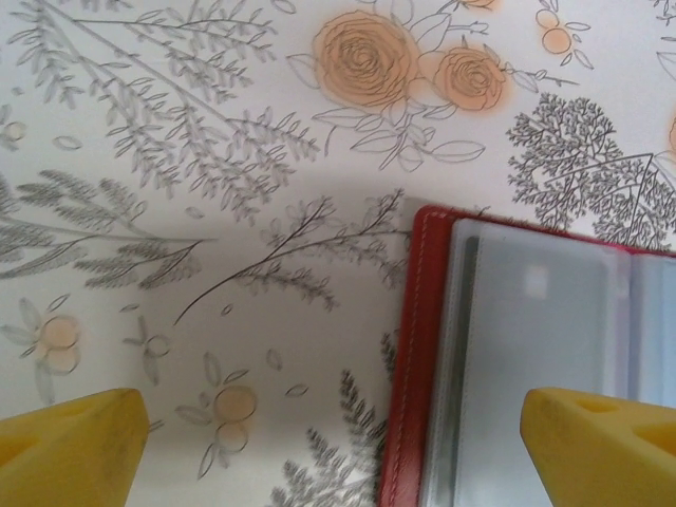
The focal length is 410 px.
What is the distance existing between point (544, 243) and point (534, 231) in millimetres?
14

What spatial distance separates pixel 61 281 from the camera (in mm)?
128

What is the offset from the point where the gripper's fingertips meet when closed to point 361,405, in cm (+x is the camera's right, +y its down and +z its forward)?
(0.5, 1.5, 4.1)

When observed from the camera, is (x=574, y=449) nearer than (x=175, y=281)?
Yes

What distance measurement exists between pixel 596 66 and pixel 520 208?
0.072 m

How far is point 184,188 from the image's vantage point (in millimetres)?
137

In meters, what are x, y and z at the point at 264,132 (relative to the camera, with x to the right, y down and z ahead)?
(-0.027, -0.043, 0.144)

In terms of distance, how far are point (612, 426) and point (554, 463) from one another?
0.017 metres

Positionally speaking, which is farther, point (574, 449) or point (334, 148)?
point (334, 148)

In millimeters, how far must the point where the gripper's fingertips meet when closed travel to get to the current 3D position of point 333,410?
43

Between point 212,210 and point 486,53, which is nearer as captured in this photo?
point 212,210

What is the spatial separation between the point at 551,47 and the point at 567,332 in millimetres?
113

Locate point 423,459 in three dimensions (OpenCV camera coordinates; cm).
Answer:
(2.6, 6.7, 13.3)

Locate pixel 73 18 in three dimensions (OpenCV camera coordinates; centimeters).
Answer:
(-9.3, -8.2, 14.1)

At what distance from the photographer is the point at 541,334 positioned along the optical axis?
14.3 centimetres

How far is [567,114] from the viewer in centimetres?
16.1

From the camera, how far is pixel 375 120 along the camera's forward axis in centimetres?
15.0

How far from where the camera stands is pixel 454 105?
15.5 centimetres

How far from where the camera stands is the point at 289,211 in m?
0.141

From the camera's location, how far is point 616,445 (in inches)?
2.74

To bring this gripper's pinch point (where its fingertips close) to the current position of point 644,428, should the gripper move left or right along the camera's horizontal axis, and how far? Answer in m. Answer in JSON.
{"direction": "right", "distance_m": 0.050}

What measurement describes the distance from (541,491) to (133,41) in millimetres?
208

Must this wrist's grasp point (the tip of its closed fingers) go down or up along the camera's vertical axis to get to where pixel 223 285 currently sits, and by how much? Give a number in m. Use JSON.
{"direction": "up", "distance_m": 0.024}

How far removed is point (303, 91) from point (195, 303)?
0.273ft

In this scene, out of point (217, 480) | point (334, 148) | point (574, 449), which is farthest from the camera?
point (334, 148)

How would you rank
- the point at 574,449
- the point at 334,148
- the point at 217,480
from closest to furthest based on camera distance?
the point at 574,449 → the point at 217,480 → the point at 334,148

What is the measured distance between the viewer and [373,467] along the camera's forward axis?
0.132 metres
